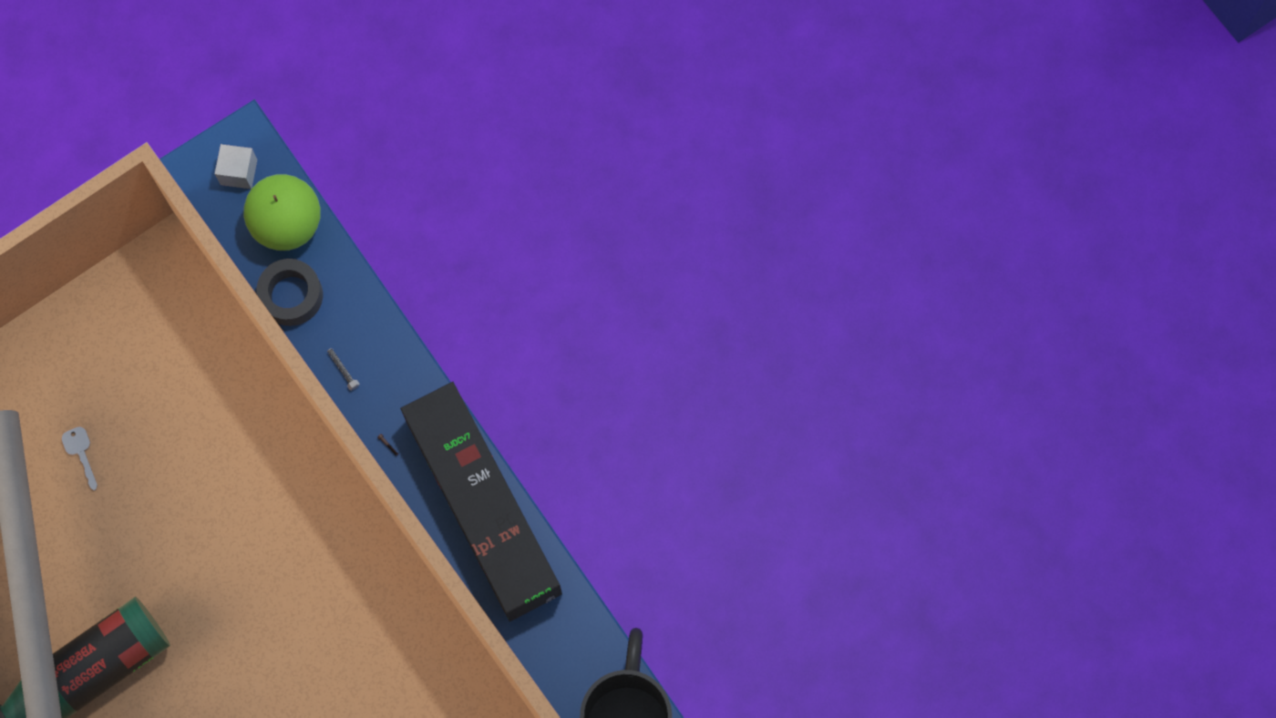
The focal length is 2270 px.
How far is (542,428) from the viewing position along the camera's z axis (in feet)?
8.675

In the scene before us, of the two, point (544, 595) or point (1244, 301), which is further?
point (1244, 301)

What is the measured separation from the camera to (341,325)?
181.1 centimetres

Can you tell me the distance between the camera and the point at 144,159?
5.653 ft

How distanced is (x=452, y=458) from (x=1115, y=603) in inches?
43.59

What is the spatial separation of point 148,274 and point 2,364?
0.440 feet

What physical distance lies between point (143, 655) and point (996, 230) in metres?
1.336

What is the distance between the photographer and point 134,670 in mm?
1712

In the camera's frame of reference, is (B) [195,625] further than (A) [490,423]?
No

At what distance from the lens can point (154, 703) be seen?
172.8 centimetres

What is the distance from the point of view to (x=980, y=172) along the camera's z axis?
272.6 cm

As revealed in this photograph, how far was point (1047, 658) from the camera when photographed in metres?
2.567

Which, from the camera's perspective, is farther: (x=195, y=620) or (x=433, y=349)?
(x=433, y=349)

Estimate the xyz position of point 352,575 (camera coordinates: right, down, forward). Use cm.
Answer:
(-22.1, 16.7, 175.4)

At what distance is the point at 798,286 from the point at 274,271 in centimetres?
100.6

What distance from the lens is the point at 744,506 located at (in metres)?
2.617

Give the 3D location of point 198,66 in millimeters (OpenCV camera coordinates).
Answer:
(-537, -358, 2771)
